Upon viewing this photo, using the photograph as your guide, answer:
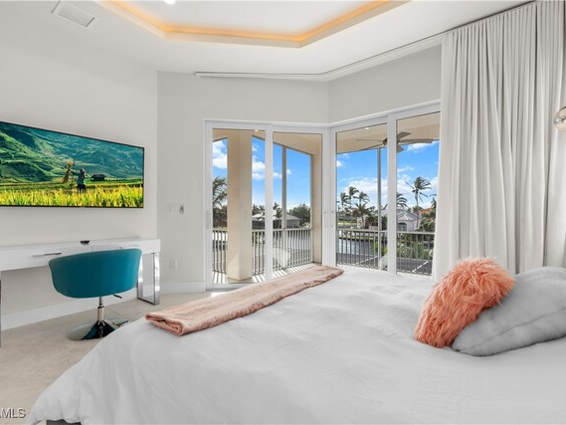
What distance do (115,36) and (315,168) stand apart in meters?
2.83

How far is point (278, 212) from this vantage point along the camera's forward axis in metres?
4.36

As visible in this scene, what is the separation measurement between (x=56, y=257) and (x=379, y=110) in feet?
12.2

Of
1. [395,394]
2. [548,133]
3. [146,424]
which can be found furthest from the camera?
[548,133]

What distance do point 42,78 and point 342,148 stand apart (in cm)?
352

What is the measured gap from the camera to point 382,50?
342cm

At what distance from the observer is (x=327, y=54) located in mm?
3504

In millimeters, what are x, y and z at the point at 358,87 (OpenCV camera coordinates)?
(967, -1612, 3980)

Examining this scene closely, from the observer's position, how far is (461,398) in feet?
2.55

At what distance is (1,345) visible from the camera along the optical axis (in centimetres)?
234

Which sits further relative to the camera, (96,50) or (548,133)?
(96,50)

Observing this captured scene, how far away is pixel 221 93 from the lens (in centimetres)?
404

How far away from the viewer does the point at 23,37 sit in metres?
2.80

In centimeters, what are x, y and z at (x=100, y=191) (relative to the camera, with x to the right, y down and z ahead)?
(-199, -23, 330)

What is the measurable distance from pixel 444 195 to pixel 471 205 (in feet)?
0.87

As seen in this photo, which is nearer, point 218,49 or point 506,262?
point 506,262

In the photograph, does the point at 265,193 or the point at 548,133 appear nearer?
the point at 548,133

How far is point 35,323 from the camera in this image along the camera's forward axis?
2.81 meters

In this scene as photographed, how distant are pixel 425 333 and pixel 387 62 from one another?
3468 millimetres

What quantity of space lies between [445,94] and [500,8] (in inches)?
30.0

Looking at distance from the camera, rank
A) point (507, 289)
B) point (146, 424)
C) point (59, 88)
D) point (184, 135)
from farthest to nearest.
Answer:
point (184, 135), point (59, 88), point (507, 289), point (146, 424)

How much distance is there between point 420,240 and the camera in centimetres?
366

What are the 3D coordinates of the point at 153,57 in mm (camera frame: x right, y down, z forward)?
(-1506, -1805, 3532)
